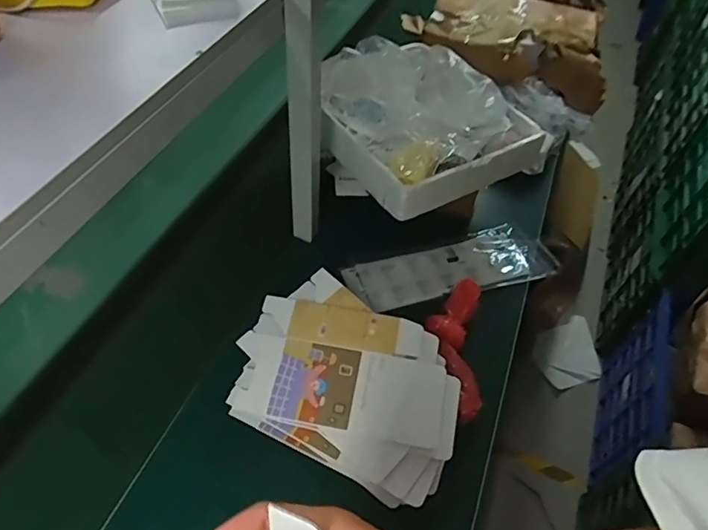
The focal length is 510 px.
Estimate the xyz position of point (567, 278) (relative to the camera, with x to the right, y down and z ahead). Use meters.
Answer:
(0.669, 0.043, 1.615)

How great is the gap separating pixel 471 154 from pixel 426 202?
0.404 ft

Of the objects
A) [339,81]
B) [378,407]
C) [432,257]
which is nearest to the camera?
[378,407]

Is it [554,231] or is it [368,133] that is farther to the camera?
[554,231]

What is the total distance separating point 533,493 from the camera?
1.299 metres

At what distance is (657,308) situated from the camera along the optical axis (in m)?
1.379

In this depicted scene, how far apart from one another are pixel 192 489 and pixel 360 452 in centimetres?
24.0

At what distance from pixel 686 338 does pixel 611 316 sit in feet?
1.413

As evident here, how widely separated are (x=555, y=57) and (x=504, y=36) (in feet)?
0.499

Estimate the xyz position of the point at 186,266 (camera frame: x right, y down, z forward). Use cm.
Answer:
(-34.1, 0.4, 103.7)

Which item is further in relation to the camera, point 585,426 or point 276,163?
point 585,426

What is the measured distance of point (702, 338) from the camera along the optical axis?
103.3cm

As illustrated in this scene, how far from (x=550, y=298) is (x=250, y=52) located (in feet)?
4.241

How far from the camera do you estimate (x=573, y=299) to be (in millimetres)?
1651

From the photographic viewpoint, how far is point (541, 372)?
1545 millimetres

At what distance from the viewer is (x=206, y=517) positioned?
690 millimetres

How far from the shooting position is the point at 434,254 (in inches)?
38.44

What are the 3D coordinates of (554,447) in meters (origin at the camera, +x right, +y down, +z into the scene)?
(0.572, 0.523, 1.465)

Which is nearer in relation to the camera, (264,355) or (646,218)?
(264,355)

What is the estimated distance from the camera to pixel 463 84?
0.880m

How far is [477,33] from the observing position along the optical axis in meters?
1.190

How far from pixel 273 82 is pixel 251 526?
731mm

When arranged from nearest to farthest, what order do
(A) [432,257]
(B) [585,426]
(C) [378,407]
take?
1. (C) [378,407]
2. (A) [432,257]
3. (B) [585,426]
